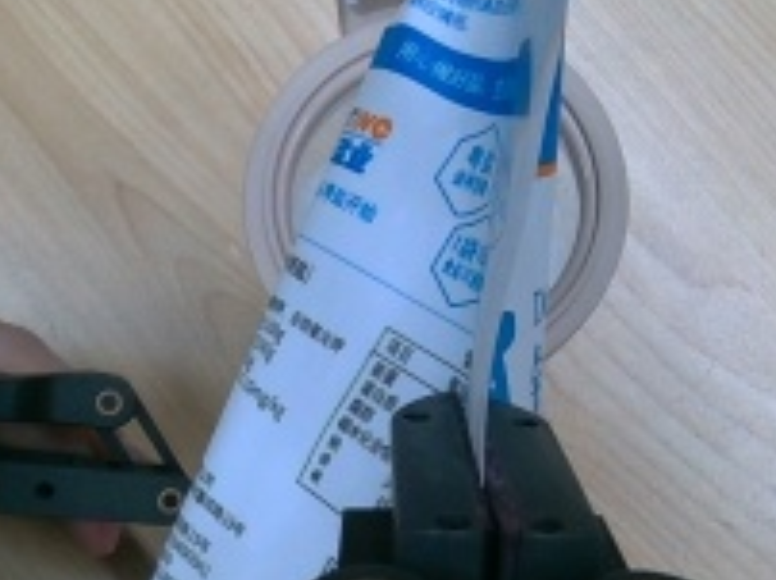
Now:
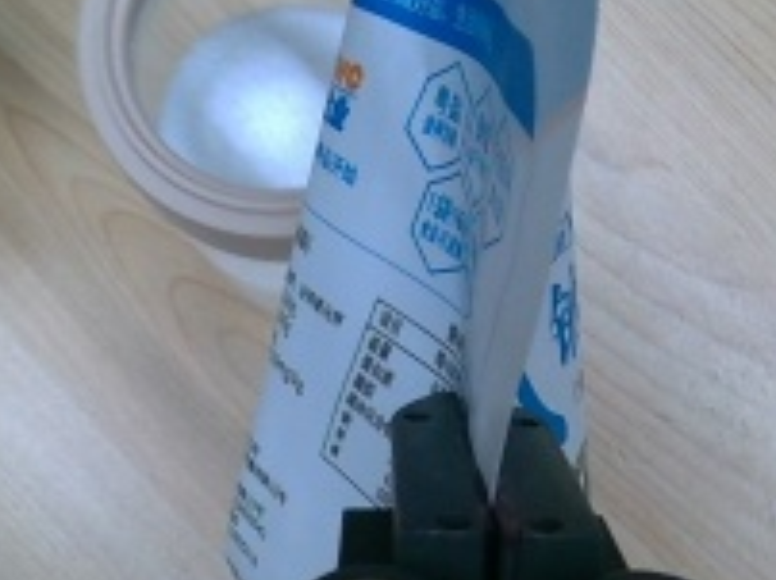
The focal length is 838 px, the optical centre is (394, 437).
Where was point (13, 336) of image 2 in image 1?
hidden
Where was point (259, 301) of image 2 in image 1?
hidden
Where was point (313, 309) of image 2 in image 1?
moved
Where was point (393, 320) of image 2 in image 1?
moved
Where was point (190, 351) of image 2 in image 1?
hidden
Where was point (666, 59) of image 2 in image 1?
[752, 183]
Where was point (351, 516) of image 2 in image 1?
on the gripper
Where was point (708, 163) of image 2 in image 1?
out of view
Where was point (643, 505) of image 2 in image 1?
out of view
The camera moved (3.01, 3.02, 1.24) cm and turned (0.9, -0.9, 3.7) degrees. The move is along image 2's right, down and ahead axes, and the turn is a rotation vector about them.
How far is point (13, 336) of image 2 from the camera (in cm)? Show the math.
Match in image 1: hidden, so can't triangulate
Depth by eye ≈ 25.2 cm
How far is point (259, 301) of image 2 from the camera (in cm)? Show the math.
Match in image 1: hidden, so can't triangulate
Depth by eye ≈ 25.0 cm
